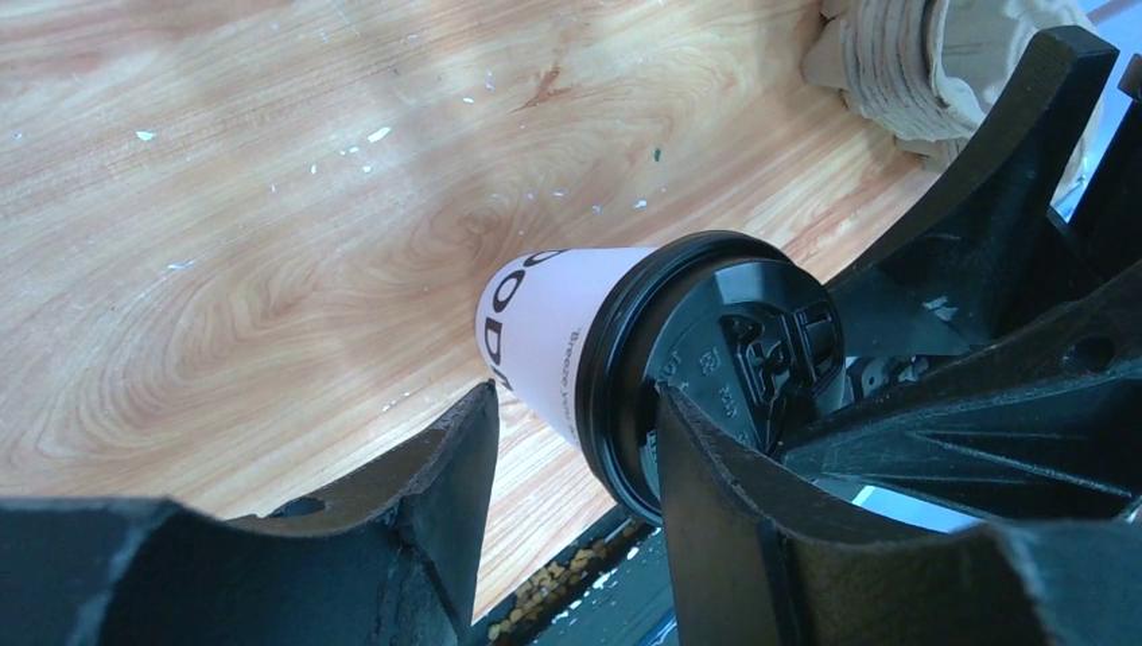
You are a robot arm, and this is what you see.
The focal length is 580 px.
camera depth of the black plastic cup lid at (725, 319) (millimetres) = 157
